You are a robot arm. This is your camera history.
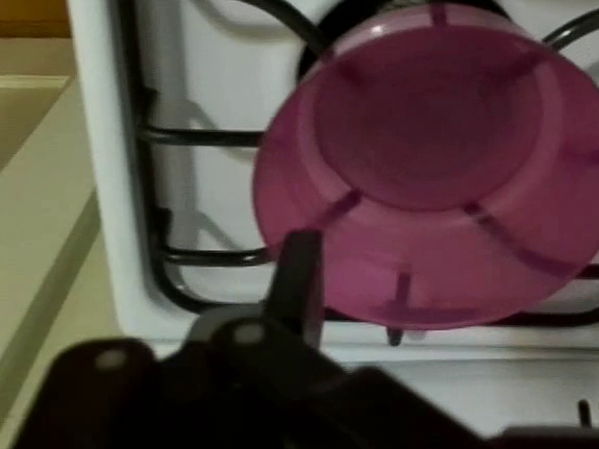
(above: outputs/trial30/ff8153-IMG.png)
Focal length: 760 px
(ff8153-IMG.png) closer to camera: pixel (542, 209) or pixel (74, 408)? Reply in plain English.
Pixel (74, 408), I think.
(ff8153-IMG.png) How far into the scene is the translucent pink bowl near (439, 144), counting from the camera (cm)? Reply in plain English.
Around 28.4 cm.
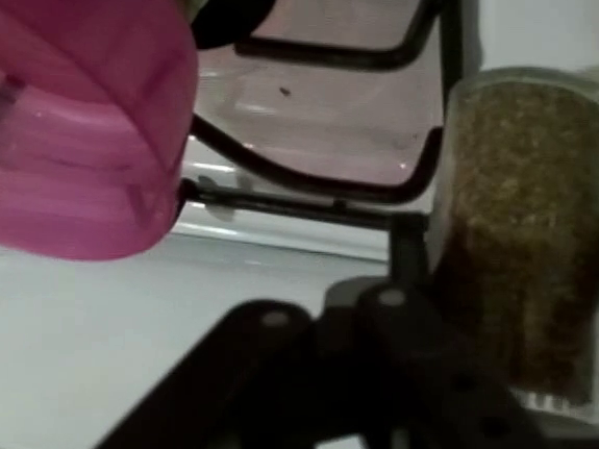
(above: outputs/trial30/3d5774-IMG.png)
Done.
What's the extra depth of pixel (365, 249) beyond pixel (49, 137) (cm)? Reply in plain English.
Around 7.0 cm deeper.
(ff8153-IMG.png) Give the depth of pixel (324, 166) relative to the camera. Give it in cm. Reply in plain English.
It's roughly 28.9 cm from the lens.
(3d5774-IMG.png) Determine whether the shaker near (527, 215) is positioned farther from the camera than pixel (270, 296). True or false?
False.
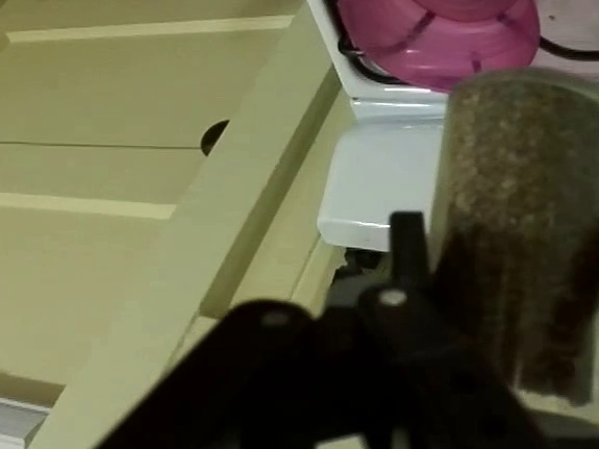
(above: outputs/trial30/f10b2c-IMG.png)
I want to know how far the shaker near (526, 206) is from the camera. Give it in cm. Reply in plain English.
I'd say 14.7 cm.
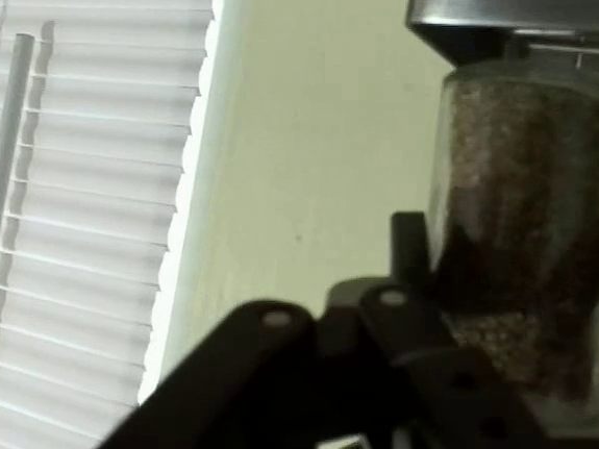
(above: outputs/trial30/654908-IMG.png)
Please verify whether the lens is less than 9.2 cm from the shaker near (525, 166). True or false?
False.
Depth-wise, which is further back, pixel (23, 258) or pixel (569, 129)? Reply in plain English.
Looks like pixel (23, 258).
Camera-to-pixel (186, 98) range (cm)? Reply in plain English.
That's 41.7 cm.
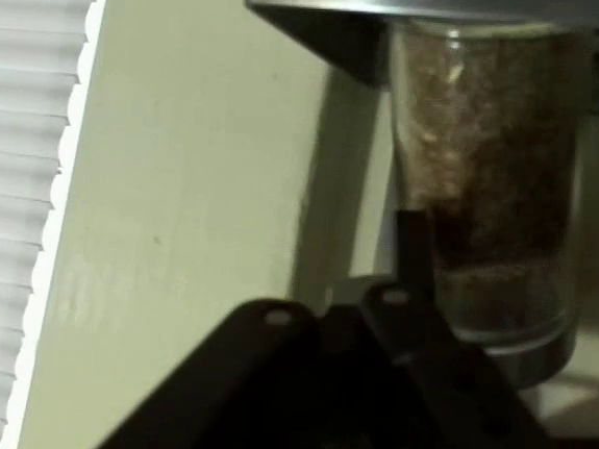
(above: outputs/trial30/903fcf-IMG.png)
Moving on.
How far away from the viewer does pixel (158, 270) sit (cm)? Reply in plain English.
24.2 cm, roughly.
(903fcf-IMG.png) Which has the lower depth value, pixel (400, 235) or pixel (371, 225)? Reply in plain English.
I'd say pixel (400, 235).
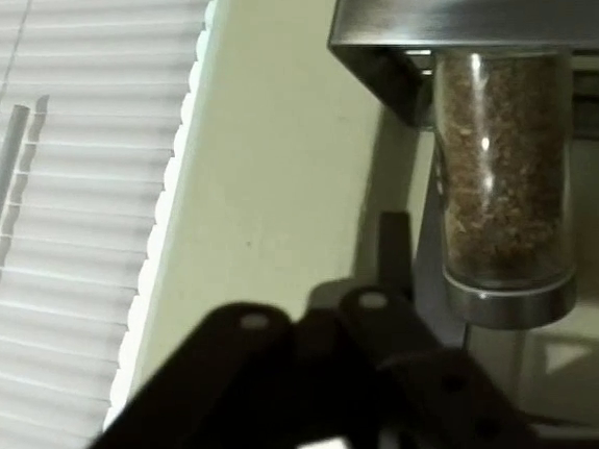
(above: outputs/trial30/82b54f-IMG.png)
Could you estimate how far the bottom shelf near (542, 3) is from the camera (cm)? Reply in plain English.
Roughly 20.6 cm from the viewpoint.
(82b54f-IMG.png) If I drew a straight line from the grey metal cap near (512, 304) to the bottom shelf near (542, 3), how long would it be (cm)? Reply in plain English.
approx 9.1 cm
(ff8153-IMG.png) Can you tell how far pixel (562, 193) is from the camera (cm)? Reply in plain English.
It's about 26.6 cm away.
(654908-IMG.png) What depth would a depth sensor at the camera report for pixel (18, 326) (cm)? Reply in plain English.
It's roughly 46.6 cm from the lens.
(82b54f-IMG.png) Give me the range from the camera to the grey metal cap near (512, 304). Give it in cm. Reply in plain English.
Depth: 23.4 cm.
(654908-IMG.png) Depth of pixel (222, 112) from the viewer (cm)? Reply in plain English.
It's about 40.5 cm away.
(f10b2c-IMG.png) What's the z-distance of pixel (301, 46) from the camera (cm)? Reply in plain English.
The camera is 85.7 cm from pixel (301, 46).
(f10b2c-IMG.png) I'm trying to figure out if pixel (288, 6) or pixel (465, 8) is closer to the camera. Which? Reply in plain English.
Pixel (465, 8) is closest.
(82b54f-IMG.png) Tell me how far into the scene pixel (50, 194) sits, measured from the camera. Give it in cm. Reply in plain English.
Pixel (50, 194) sits about 51.5 cm away.
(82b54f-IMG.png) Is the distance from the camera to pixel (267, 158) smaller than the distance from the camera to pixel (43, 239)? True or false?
True.
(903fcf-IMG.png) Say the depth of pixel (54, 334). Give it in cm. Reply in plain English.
25.8 cm or so.
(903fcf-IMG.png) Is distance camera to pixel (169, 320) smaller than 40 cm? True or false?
True.
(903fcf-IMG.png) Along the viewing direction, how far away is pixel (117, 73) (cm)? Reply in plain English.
That's 25.4 cm.
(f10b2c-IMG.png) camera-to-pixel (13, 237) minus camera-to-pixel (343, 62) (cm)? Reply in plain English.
46.2 cm.
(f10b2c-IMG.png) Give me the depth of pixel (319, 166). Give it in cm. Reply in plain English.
Somewhere near 74.5 cm.
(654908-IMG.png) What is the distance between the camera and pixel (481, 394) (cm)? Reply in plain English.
About 9.3 cm.
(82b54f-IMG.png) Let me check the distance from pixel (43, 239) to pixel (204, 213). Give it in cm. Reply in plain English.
It comes to 21.9 cm.
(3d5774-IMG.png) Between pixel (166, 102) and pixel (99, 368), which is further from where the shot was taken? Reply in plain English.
My answer is pixel (99, 368).
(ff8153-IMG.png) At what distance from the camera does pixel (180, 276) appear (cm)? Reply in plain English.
About 37.1 cm.
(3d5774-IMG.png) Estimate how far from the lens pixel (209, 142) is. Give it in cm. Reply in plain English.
Roughly 24.6 cm from the viewpoint.
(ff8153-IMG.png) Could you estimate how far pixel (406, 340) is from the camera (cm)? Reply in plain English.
Depth: 38.2 cm.
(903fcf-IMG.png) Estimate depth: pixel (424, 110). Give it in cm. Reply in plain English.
Close to 15.8 cm.
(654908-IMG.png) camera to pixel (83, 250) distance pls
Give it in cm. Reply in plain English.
Somewhere near 44.5 cm.
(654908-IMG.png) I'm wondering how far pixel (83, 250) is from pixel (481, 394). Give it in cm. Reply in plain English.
My estimate is 37.9 cm.
